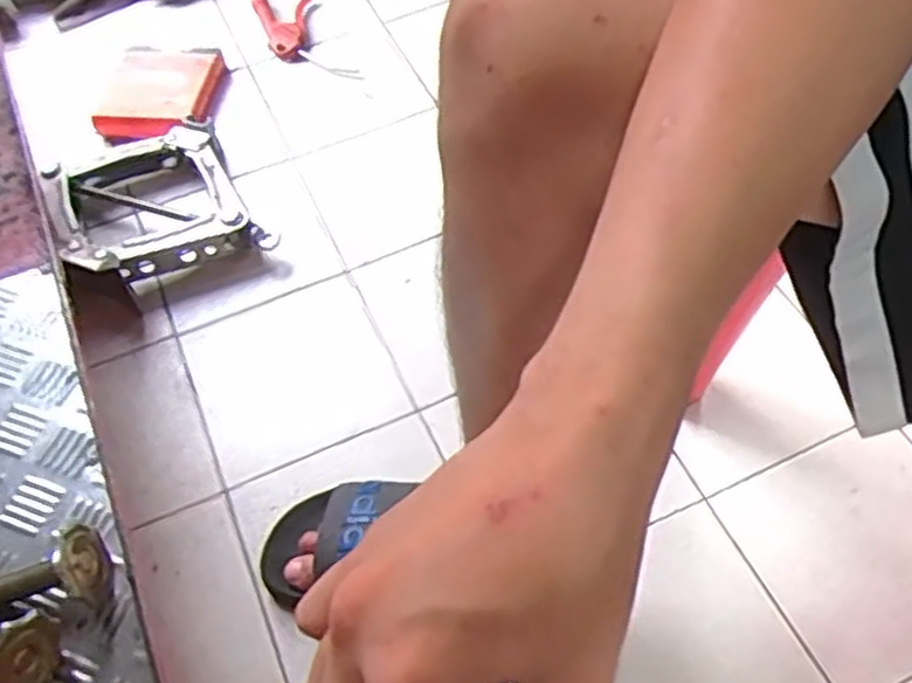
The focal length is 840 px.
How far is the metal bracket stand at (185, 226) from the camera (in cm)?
94.1
